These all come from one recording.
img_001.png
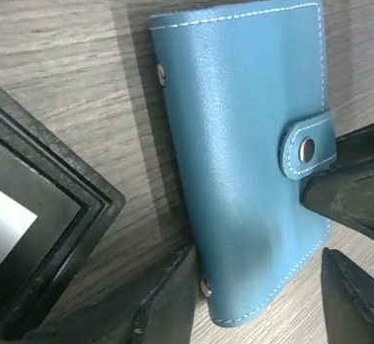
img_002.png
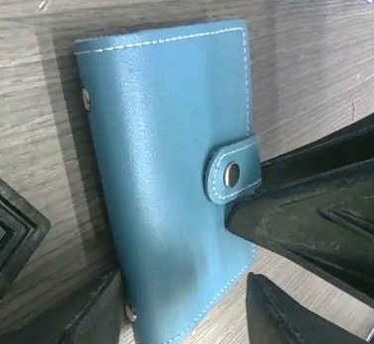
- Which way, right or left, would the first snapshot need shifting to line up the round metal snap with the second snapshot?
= left
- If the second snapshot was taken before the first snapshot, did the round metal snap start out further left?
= yes
